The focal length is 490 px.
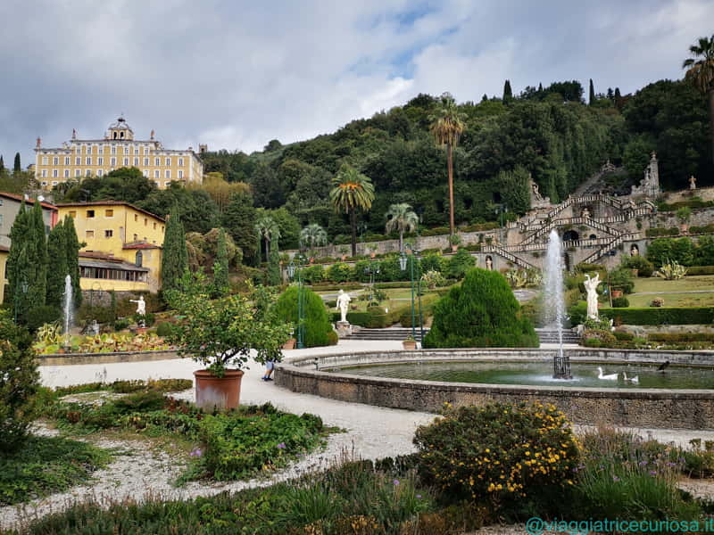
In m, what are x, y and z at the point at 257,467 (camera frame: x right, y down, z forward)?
(-1.08, 2.17, 5.27)

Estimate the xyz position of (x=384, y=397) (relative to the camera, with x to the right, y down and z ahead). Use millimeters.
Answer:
(489, 2331, 8727)

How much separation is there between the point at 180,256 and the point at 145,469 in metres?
38.7

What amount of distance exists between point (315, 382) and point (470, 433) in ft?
20.8

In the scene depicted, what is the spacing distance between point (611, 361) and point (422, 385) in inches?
316

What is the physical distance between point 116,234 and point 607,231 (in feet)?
153

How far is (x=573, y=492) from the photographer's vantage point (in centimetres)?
383

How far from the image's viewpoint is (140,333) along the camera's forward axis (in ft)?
88.7

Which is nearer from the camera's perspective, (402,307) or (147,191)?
(402,307)

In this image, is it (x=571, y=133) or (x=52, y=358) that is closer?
(x=52, y=358)

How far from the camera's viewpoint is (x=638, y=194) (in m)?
56.5

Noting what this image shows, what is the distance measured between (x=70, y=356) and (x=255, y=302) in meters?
12.6

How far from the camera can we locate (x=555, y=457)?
3.74 meters

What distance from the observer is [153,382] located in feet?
36.9

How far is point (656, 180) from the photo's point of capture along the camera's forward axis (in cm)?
5594

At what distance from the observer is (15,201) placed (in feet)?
134

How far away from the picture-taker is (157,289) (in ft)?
146

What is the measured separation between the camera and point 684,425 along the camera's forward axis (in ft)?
21.8

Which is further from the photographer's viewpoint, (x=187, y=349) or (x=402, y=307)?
(x=402, y=307)

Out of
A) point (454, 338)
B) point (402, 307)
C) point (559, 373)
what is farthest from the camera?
point (402, 307)

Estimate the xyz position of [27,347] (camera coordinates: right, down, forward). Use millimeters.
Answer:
(-3519, 852, 5188)

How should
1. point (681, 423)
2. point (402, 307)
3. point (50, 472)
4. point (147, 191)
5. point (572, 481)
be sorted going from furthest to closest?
point (147, 191) > point (402, 307) > point (681, 423) > point (50, 472) > point (572, 481)

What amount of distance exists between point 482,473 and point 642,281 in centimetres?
3532
